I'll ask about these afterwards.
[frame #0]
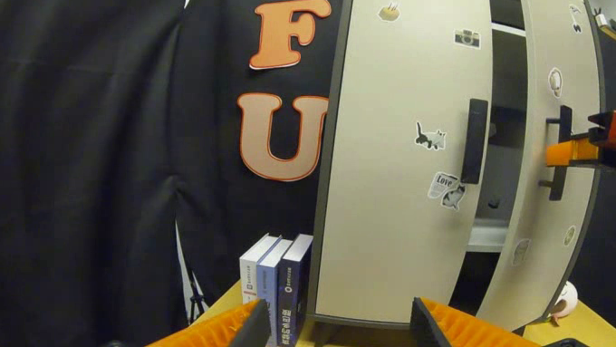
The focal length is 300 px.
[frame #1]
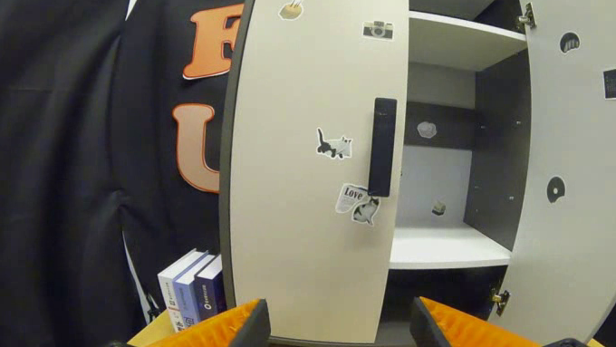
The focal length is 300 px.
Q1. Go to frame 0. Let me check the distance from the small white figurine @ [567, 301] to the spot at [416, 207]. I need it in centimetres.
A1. 63.2

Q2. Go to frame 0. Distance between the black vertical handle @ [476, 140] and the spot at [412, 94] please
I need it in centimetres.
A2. 13.5

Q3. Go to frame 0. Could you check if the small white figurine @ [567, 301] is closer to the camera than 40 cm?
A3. No.

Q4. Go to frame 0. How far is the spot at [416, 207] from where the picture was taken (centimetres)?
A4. 46.2

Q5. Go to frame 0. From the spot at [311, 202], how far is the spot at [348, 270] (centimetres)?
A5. 48.2

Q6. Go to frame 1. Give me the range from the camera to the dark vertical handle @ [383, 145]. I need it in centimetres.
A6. 38.6

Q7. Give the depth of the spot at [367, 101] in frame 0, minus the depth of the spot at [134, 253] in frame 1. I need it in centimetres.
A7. -51.6

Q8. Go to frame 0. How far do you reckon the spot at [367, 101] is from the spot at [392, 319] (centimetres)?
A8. 48.4

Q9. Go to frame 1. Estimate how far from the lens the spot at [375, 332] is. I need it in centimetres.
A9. 46.6

